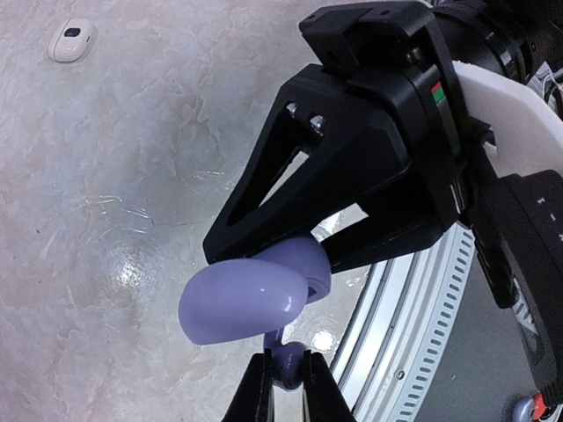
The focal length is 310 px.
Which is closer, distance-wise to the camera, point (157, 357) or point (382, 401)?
point (157, 357)

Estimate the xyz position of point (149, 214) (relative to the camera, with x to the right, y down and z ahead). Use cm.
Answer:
(-11.3, 0.3, 24.9)

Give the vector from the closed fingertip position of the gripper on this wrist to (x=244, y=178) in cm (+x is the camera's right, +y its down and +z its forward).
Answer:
(-1.6, -6.3, 2.3)

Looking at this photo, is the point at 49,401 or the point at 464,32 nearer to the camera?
the point at 464,32

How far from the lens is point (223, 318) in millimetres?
81

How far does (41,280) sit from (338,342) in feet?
0.918

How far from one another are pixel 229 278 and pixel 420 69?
0.077m

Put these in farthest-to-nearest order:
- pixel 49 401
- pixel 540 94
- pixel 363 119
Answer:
pixel 540 94 > pixel 49 401 > pixel 363 119

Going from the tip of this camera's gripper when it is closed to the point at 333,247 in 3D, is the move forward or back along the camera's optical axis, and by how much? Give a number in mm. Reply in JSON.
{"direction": "forward", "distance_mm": 19}

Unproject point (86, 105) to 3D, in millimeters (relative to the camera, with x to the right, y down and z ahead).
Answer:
(-189, -103, 247)

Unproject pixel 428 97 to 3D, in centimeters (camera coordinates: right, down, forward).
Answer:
(4.0, -3.1, 7.5)

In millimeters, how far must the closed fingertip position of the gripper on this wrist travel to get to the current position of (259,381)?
23

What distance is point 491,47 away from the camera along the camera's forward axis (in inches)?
3.48

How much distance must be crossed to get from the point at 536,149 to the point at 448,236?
28.6cm

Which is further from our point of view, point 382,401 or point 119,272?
point 382,401

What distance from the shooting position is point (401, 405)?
0.900ft

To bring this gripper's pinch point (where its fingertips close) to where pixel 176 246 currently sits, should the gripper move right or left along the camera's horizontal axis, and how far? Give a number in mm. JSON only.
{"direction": "left", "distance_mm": 91}

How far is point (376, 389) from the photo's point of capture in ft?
0.890

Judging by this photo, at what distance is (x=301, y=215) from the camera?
0.094m

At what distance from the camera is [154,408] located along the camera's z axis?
0.222 meters

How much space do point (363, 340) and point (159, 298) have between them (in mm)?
193

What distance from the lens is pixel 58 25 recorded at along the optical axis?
0.248 m

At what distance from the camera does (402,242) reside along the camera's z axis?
0.107 meters

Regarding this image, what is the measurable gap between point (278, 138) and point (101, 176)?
0.202m

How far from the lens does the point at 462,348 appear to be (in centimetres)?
30.2

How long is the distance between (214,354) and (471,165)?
0.787ft

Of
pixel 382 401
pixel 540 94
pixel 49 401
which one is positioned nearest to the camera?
pixel 49 401
